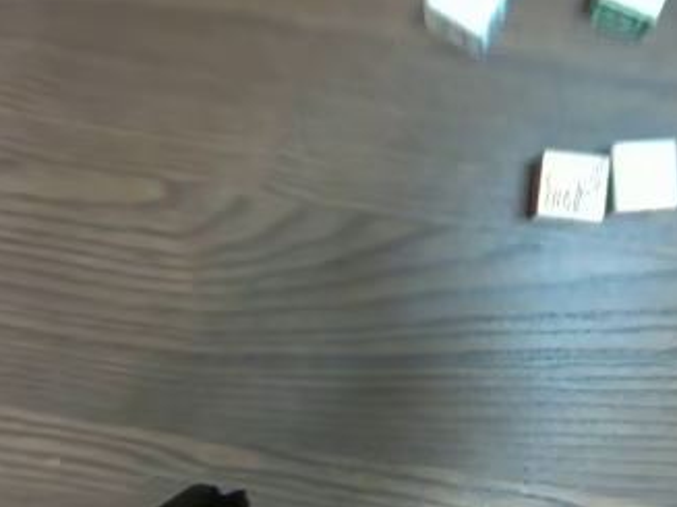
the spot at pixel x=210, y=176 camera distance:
13.8 in.
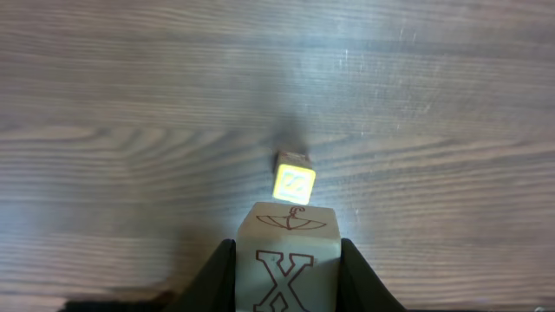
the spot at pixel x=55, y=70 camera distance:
10.5 in.
